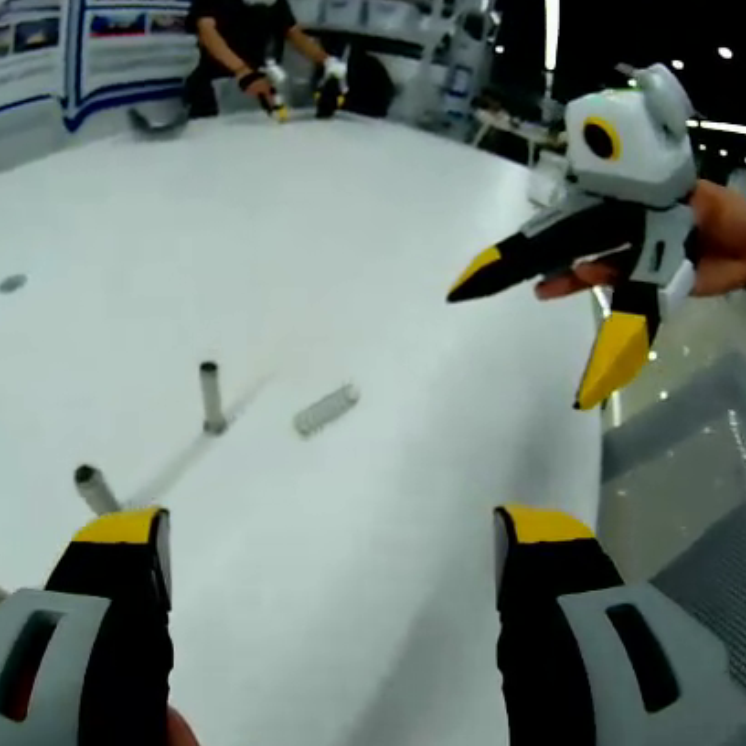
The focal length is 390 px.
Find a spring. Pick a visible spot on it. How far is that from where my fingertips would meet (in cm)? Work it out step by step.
Where the fingertips would meet: at (337, 512), depth: about 11.6 cm
Spring: at (326, 412), depth: about 26.6 cm
Ahead = object depth - fingertip depth = 26.6 - 11.6 = 15.0 cm
Right of the fingertips: about -0.3 cm
Down from the fingertips: about -0.2 cm
Straight-line distance = sqrt(ahead^2 + right^2 + down^2) = sqrt(15.0^2 + (-0.3)^2 + (-0.2)^2) = 15.0 cm
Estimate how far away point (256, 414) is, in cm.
26.7
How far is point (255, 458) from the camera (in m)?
0.239
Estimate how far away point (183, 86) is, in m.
2.070
